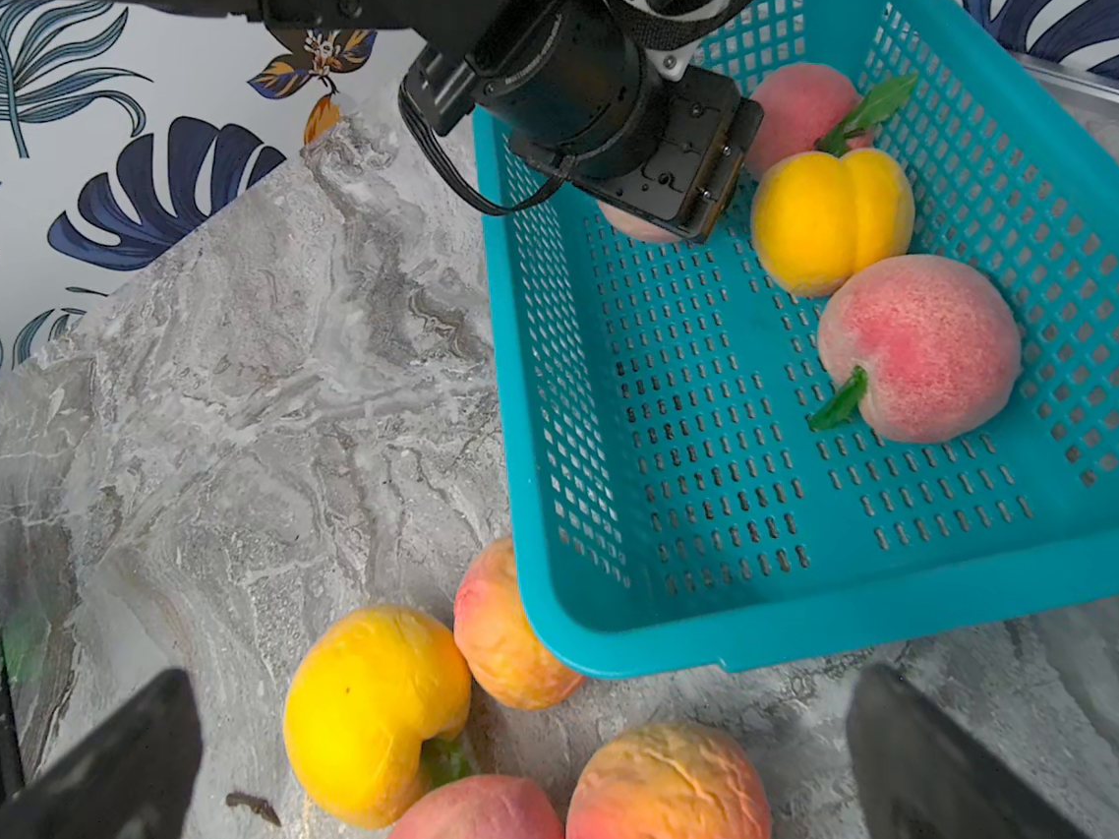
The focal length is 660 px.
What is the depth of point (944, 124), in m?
0.340
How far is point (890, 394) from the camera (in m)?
0.290
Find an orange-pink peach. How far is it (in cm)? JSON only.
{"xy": [669, 825], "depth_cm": 21.7}
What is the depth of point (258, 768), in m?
0.330
